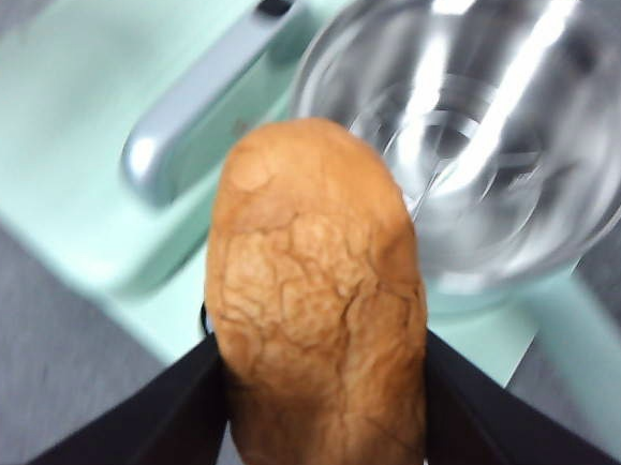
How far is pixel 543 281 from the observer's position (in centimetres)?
20.6

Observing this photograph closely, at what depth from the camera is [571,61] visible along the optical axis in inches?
8.79

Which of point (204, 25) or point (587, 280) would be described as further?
point (587, 280)

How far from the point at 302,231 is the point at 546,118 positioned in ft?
0.632

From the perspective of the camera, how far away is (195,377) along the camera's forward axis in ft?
0.306

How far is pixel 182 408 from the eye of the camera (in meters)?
0.085

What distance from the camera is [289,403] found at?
9.6 cm

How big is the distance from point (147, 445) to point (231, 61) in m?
0.210

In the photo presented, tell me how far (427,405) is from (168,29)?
0.285 m

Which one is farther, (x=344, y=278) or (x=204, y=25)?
(x=204, y=25)

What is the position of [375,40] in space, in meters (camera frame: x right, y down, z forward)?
(0.034, -0.099, 0.247)

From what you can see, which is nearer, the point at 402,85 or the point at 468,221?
the point at 468,221

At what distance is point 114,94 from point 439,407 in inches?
10.58

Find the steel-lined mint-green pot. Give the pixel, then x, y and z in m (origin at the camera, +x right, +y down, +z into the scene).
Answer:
(472, 138), at (0.088, -0.051, 0.260)

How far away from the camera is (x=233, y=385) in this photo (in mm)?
101

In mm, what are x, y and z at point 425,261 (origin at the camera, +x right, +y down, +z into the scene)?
(50, 13, 210)

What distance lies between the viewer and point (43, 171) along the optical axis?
277 millimetres

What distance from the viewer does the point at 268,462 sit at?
0.100m
